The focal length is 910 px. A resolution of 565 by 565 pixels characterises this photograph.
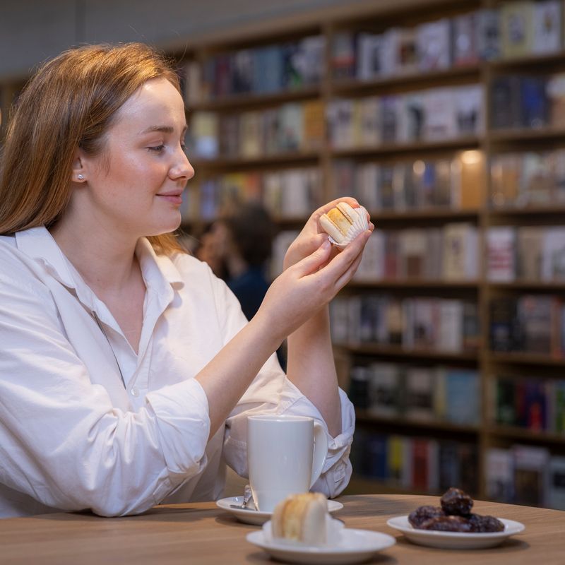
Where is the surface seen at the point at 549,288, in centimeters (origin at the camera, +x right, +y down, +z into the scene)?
(126, 3, 430)

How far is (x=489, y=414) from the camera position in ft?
13.8

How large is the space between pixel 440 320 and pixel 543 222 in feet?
2.21

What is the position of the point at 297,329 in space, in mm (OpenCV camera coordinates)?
(25, 78, 1516)

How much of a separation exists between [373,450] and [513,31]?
2161 mm

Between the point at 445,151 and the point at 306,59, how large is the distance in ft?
3.02

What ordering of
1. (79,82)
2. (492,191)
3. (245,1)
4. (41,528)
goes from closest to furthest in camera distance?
(41,528)
(79,82)
(492,191)
(245,1)

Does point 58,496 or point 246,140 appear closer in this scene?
point 58,496

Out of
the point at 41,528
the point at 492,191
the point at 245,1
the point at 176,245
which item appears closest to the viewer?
the point at 41,528

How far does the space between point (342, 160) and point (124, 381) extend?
11.3 ft

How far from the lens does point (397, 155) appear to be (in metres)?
4.82

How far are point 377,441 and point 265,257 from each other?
1.20 m

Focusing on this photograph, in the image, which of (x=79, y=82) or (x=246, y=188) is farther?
(x=246, y=188)

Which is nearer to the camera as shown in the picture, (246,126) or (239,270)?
(239,270)

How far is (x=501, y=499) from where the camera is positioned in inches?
163

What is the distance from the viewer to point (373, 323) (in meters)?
4.73

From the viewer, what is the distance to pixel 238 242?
421 cm

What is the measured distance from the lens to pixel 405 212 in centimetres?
455

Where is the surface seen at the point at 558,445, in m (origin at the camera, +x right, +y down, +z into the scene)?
(1.28, 0.75, 4.21)

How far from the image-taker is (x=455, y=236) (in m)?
4.37

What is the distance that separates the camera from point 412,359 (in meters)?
4.84

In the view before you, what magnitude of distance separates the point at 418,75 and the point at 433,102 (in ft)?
0.61

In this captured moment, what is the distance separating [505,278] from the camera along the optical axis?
417 centimetres
